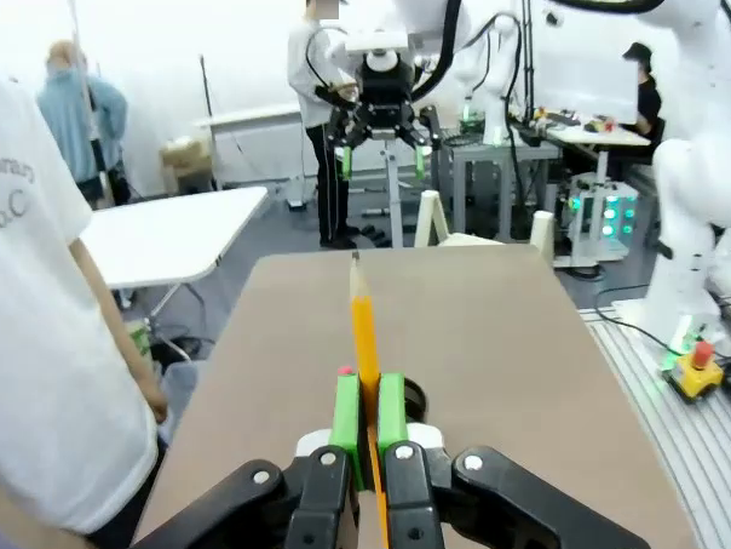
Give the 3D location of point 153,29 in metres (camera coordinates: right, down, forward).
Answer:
(-1.997, -2.309, 3.350)

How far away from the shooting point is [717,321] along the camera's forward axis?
71.8 cm

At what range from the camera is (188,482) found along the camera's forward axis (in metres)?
0.45

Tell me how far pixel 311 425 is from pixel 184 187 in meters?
3.72

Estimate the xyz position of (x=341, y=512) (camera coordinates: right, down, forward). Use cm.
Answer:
(-0.5, 5.1, 8.5)

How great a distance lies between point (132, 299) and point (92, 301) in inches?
91.59

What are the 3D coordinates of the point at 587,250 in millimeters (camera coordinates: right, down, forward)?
(1453, -164, 2628)

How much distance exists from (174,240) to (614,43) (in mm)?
4175

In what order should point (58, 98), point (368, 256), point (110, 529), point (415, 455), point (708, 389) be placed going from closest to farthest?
point (415, 455) < point (110, 529) < point (708, 389) < point (368, 256) < point (58, 98)

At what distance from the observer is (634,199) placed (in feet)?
8.29

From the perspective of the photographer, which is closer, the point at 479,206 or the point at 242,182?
the point at 479,206

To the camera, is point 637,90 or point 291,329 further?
point 637,90

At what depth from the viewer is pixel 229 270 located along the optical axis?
9.874 feet

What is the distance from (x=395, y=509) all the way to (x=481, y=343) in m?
0.58

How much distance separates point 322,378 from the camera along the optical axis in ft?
1.96

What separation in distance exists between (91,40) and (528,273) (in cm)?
456.0

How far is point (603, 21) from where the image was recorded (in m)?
3.20

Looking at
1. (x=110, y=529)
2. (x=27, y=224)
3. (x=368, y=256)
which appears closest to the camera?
(x=27, y=224)

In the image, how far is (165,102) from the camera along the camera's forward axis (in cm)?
371.7

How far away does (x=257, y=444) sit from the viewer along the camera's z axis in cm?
50.0

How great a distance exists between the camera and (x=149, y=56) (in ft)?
11.40

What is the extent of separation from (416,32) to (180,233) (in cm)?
83.4

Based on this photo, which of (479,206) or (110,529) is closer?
(110,529)
